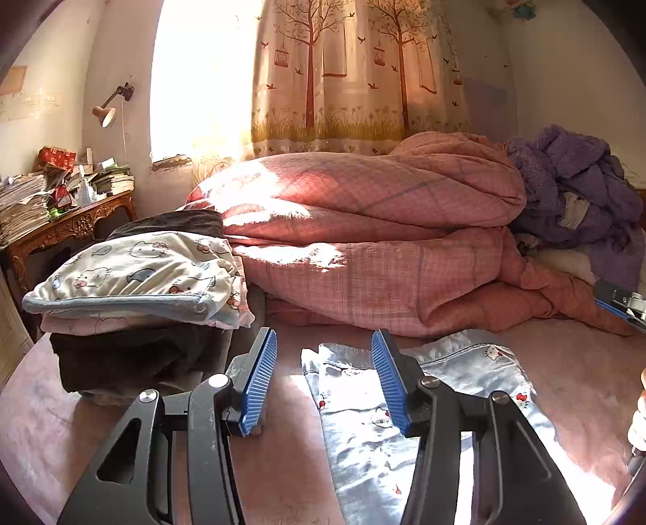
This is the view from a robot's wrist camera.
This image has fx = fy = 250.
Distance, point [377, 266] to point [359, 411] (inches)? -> Best guess: 7.7 inches.
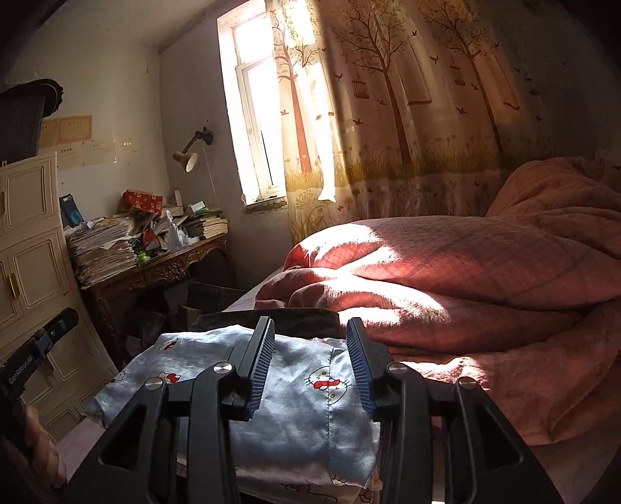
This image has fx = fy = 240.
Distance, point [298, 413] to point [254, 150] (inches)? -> Best guess: 59.4 inches.
